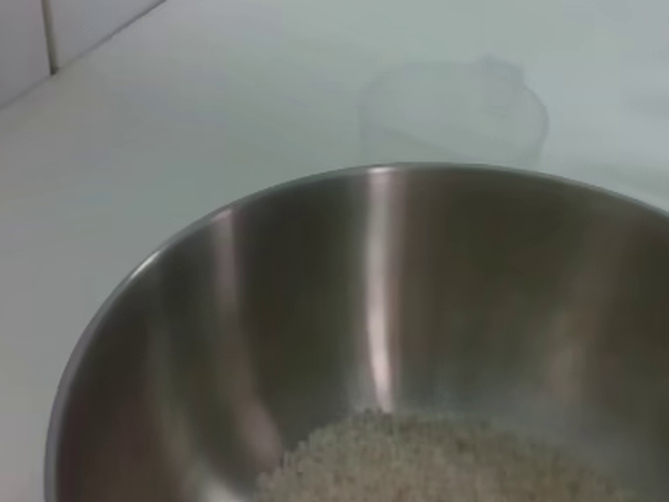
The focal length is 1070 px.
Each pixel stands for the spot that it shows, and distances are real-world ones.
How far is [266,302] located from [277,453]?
0.170 feet

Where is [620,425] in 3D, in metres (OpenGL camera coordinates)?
(0.095, -0.058, -0.360)

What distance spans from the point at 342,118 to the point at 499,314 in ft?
0.60

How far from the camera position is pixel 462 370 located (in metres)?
0.38

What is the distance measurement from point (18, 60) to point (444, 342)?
0.26 m

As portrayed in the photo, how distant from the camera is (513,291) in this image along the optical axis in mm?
370

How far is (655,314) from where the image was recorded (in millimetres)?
351

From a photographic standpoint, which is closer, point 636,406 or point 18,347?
point 636,406

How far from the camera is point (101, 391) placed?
0.29m

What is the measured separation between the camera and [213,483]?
0.34 m

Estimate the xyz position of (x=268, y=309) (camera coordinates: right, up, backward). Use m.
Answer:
(-0.022, -0.019, -0.349)

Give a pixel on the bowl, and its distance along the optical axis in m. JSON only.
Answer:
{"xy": [374, 284], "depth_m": 0.368}

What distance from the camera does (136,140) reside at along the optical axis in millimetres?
501

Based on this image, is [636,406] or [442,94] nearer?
[636,406]

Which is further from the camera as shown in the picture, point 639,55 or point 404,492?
point 639,55

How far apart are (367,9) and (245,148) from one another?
15.0 cm

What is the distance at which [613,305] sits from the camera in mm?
358

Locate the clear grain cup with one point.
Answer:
(453, 108)

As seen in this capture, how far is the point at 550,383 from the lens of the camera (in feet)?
1.22
